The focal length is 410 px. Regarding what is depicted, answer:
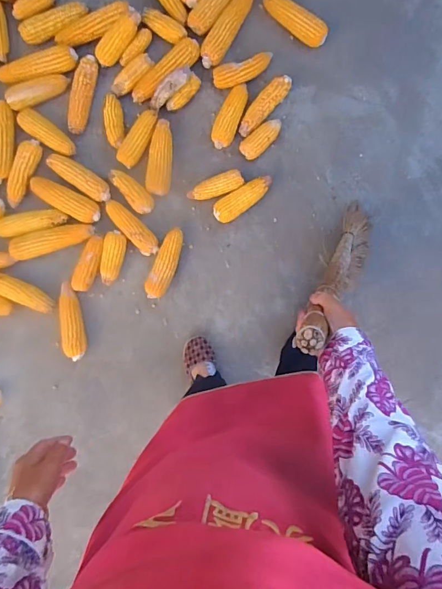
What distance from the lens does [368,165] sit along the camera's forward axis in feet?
3.644

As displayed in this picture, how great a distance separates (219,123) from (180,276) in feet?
1.434

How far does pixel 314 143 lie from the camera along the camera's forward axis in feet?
3.643

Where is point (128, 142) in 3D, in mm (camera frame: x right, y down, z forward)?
(-249, -414, 1107)

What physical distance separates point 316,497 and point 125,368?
85.8 centimetres

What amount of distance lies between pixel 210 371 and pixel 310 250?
1.433 ft

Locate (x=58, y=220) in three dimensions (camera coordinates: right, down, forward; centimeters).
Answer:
(-44.4, -20.6, 114.8)

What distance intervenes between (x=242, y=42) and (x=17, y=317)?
1.001m

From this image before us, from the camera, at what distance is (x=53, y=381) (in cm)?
123.2

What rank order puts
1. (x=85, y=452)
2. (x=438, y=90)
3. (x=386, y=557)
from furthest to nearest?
(x=85, y=452), (x=438, y=90), (x=386, y=557)

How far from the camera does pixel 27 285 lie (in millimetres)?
1156

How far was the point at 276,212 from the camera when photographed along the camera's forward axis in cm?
113.8

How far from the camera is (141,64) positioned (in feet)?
3.603

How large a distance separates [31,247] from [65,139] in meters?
0.310

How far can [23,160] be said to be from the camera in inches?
44.77

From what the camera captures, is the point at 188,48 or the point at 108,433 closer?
the point at 188,48

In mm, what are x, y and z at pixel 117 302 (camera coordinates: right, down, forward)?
(-288, 19, 1181)

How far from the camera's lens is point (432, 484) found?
309mm

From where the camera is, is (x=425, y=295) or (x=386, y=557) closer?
(x=386, y=557)

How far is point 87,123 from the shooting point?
3.692ft

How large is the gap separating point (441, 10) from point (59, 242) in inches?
49.35

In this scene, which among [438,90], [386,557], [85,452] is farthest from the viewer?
[85,452]

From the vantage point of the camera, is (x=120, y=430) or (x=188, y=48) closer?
(x=188, y=48)
